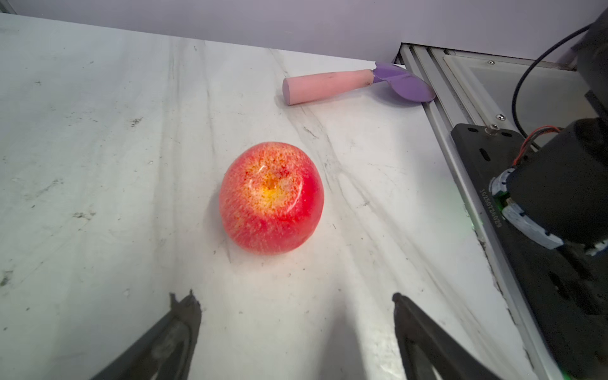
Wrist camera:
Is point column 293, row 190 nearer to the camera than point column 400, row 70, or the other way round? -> Point column 293, row 190.
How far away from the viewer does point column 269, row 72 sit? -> Around 27.9cm.
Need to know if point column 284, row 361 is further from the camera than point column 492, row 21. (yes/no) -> No.
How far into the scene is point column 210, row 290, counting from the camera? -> Around 12.5cm.
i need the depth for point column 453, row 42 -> Around 35.7cm.
